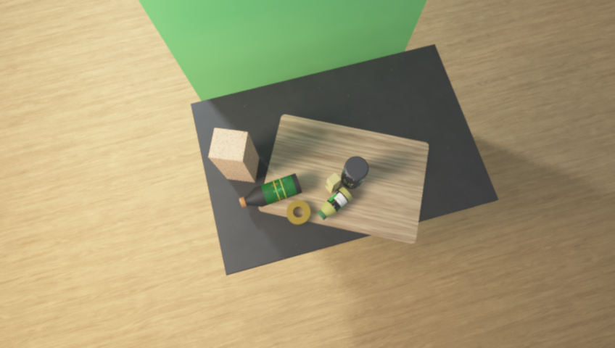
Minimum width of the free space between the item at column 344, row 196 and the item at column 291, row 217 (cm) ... 1.9
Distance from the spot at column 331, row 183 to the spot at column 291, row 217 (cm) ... 16.2
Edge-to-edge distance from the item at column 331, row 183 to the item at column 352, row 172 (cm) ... 1.6
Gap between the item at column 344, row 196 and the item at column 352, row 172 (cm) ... 1.1
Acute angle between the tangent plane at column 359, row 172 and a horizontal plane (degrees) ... 1
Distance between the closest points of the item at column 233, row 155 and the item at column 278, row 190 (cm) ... 2.3
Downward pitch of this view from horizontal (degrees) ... 75
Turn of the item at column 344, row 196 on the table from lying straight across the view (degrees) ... 41
